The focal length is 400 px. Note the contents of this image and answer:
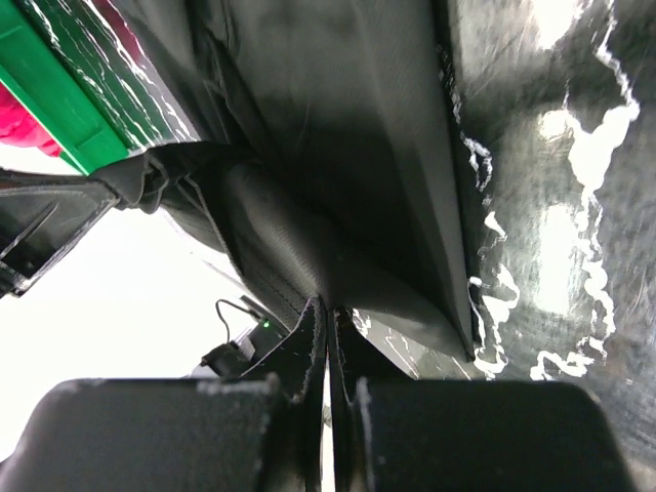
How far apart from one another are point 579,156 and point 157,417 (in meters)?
0.127

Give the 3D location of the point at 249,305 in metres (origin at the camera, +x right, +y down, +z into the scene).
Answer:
(-0.156, 0.105, 0.759)

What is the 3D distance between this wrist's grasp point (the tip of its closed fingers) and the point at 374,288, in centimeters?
4.7

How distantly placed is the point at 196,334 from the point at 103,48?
0.759 m

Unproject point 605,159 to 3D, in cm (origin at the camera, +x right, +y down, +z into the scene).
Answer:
(7.7, -2.6, 11.2)

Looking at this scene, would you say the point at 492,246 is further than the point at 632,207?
Yes

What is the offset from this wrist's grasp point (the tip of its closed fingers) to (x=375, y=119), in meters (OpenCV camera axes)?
(0.019, -0.071, 0.009)

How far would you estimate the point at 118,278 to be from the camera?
0.825 metres

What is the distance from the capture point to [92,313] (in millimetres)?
815

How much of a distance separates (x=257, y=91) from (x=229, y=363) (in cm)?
52.9

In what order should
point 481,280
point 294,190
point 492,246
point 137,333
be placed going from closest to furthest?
point 492,246, point 481,280, point 294,190, point 137,333

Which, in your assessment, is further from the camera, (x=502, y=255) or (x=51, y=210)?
(x=51, y=210)

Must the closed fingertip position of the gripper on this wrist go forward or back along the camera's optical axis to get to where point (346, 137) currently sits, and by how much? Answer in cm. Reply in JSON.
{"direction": "forward", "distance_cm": 3.2}

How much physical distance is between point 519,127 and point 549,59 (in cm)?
2.3

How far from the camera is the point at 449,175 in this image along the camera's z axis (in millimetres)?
153

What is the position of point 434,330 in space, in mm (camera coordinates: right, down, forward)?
(58, 46, 229)

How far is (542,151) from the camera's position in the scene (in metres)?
0.123

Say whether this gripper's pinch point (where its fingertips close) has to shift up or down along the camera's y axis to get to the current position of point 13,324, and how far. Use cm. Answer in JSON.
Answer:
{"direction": "down", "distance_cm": 11.9}

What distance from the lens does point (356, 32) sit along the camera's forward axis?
0.439 ft

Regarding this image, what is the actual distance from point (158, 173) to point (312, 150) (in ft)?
0.258

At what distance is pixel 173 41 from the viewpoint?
0.620ft

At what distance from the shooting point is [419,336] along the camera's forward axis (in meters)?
0.245

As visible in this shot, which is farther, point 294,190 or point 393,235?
point 294,190

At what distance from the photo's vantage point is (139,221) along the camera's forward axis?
81.8cm

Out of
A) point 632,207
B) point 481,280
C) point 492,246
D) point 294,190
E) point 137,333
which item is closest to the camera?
point 632,207

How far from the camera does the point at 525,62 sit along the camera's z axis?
10.7cm

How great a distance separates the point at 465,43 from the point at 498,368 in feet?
0.672
